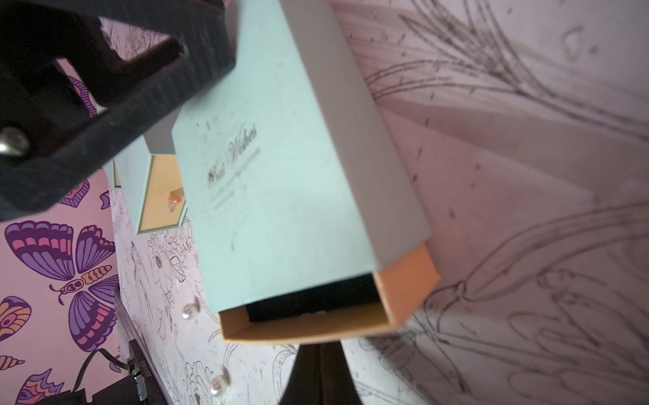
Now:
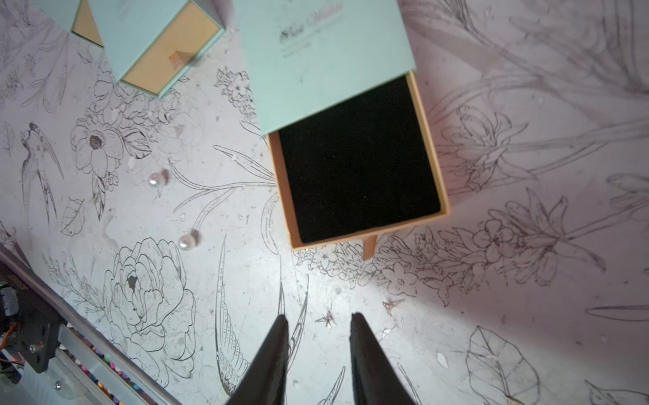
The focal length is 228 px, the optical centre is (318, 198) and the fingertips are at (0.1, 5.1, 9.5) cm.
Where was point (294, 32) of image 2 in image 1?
[218, 174]
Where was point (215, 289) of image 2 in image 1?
out of view
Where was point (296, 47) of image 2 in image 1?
[222, 195]
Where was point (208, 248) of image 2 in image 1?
[238, 393]
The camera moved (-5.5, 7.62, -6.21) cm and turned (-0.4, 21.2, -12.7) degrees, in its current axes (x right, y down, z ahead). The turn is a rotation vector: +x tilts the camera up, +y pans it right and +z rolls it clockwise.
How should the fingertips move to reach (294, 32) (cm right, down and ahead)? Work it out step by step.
Match in image 1: (218, 174)
Lens distortion: small
With the camera's turn undone = (218, 174) rotated by (0.4, -21.2, 12.7) degrees = (103, 127)
Parallax in x = 103 - 294 = -191 px
Pixels from centre = 103 - 318 = -215 px
Depth = (focal length * move right - pixels from centre * move ahead) / parallax = (228 * (-5.5) - (-215) * (-6.21)) / (-191) = (-1254 - 1335.15) / (-191) = -2589.15 / (-191) = 13.6 cm
Right of the camera: about -1.5 cm
Down from the camera: about -9.2 cm
Offset = (right, down, depth) - fingertips = (-1.5, -9.2, 13.6) - (0.1, 5.1, 9.5) = (-1.6, -14.3, 4.1) cm
Is that point where the fingertips would close? no
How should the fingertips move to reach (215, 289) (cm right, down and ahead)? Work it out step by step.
Match in image 1: out of view, so can't triangulate
Depth by eye: about 19.8 cm
Right of the camera: about -9.0 cm
Down from the camera: about 7.4 cm
Offset = (right, down, depth) - fingertips = (-9.0, 7.4, 19.8) - (0.1, 5.1, 9.5) = (-9.1, 2.3, 10.3) cm
Is that point where the fingertips would close? no
